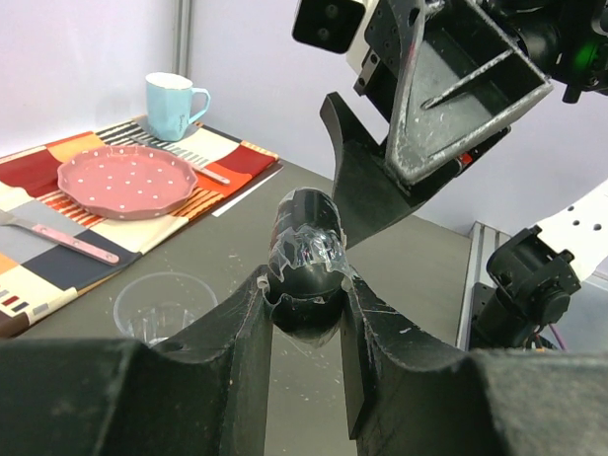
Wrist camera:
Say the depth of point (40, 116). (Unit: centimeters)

64.6 cm

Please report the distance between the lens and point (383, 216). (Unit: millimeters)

232 mm

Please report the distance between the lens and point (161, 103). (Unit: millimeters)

698 mm

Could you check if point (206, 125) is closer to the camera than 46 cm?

no

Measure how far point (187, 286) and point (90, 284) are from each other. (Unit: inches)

5.6 in

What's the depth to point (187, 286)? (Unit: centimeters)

36.2 cm

